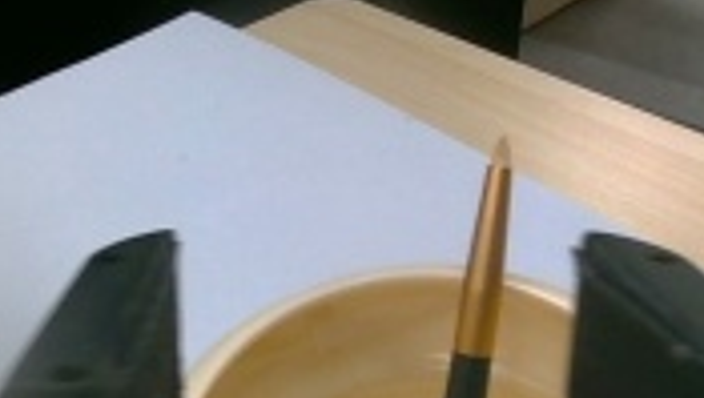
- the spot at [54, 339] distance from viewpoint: 7.6 centimeters
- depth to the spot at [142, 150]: 40.4 centimeters
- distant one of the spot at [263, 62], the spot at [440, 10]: The spot at [440, 10]
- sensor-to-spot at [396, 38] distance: 52.0 centimeters
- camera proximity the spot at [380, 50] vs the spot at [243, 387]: The spot at [243, 387]
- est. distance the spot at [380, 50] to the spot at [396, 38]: 1.8 centimeters
